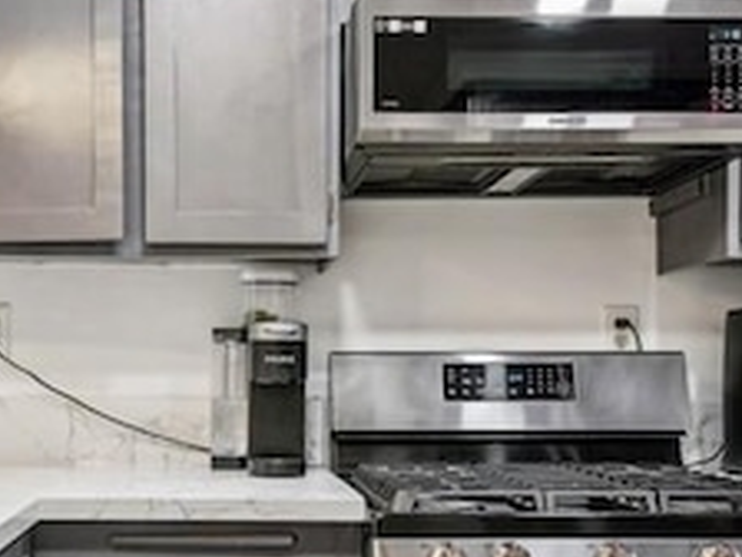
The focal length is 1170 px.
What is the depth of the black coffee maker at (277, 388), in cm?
229.9
